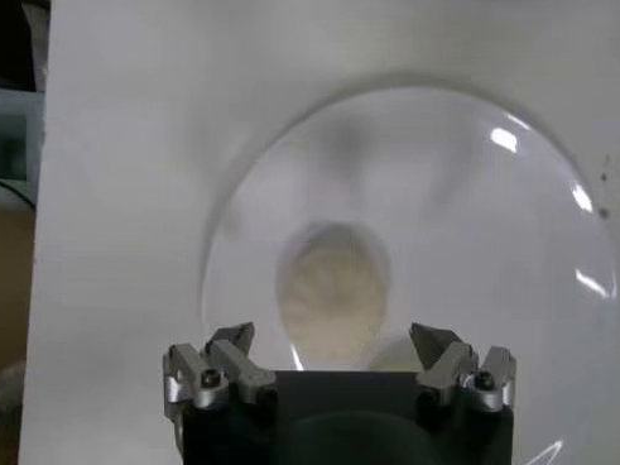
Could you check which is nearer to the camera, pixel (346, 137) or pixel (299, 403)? pixel (299, 403)
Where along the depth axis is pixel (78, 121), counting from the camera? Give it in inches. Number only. 11.9
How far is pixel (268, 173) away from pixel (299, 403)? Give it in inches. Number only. 7.3
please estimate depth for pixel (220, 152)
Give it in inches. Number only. 12.2
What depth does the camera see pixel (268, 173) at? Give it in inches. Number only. 11.7
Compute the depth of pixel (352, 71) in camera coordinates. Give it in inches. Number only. 12.4
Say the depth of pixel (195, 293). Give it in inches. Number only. 12.1
